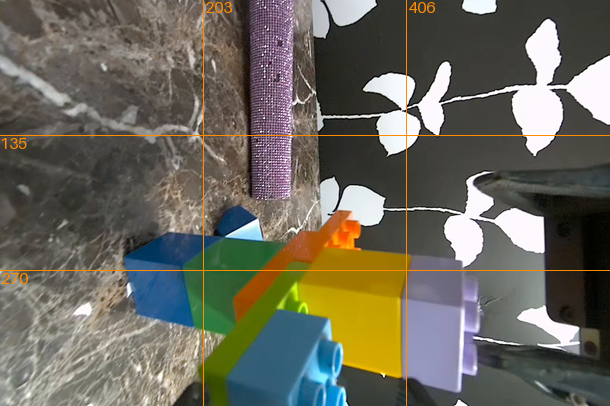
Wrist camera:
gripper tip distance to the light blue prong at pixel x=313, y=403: 1 centimeter
